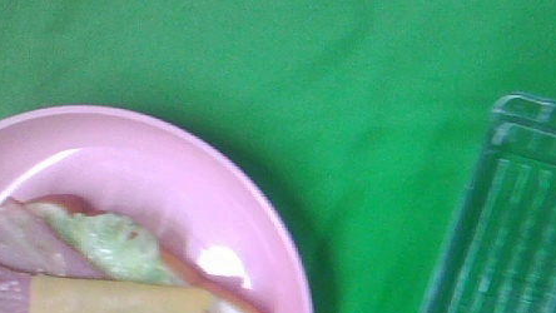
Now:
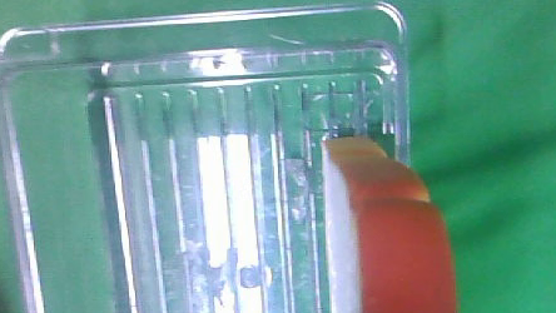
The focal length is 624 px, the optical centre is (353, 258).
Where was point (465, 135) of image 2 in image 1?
out of view
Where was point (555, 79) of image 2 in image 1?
out of view
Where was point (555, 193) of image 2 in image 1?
out of view
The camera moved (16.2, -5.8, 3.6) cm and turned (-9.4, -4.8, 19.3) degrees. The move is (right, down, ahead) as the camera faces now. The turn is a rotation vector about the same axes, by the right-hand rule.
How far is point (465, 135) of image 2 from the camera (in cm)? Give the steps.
In image 1: out of view, so can't triangulate
Estimated depth: about 24.5 cm
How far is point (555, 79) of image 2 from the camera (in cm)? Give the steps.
In image 1: out of view, so can't triangulate
Estimated depth: about 23.7 cm
